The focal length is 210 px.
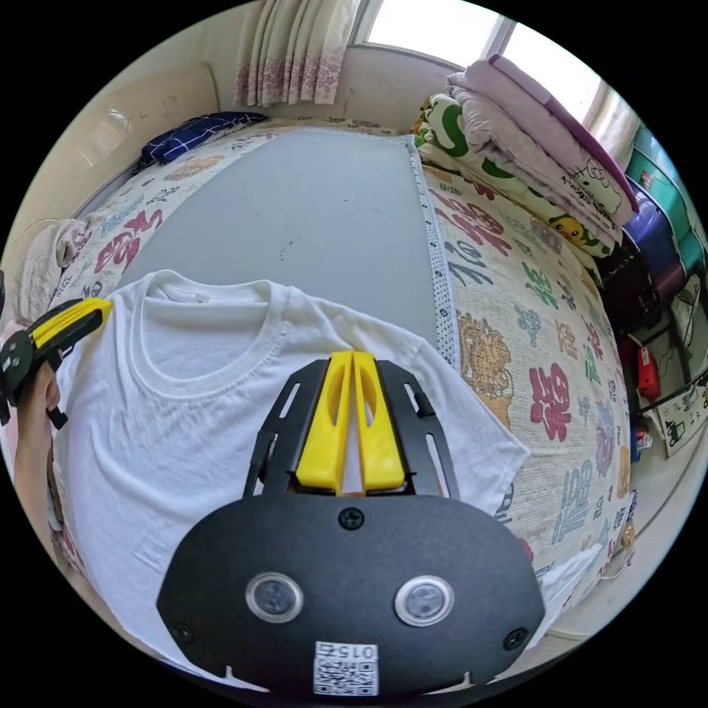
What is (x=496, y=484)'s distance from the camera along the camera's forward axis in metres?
0.191

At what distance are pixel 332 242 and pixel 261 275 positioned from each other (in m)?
0.107

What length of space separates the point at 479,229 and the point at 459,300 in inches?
10.30

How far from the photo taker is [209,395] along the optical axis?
16.7cm

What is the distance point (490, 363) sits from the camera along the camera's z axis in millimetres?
242

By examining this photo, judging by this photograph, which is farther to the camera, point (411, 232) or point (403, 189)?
point (403, 189)

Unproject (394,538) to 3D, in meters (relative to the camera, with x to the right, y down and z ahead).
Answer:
(0.011, 0.043, 0.039)

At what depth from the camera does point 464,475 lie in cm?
19.0

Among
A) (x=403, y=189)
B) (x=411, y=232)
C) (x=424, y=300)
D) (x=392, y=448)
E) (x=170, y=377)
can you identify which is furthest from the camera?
(x=403, y=189)

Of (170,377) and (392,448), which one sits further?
(170,377)

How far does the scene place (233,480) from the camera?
15.2 centimetres

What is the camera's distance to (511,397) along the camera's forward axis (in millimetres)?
231

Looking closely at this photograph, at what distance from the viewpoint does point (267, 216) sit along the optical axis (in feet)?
0.874

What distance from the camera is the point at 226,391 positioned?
0.563 ft

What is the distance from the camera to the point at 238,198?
11.09 inches

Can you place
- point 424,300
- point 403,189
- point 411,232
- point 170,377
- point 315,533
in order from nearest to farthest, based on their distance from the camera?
point 315,533 → point 170,377 → point 424,300 → point 411,232 → point 403,189

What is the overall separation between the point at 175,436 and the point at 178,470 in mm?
34

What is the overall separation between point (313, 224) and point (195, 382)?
0.859ft

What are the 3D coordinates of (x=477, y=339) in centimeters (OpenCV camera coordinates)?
(17.1, -2.8, 25.1)

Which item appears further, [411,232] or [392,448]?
[411,232]

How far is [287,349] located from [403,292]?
15.5 centimetres

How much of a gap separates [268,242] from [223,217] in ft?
0.404

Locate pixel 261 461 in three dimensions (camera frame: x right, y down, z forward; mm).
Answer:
(-31, 35, 64)
